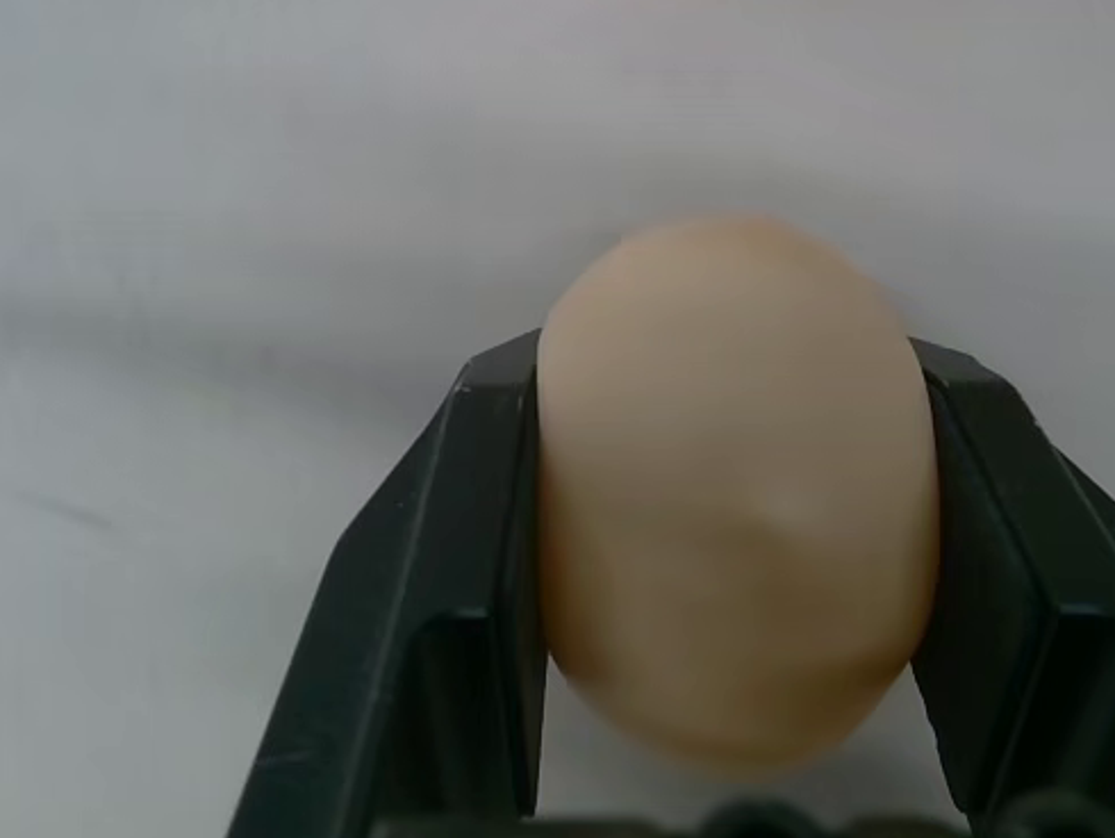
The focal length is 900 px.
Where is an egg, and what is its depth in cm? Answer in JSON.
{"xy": [740, 504], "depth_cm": 6.8}
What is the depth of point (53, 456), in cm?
9.7
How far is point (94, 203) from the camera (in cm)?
10.5
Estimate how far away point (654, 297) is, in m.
0.073
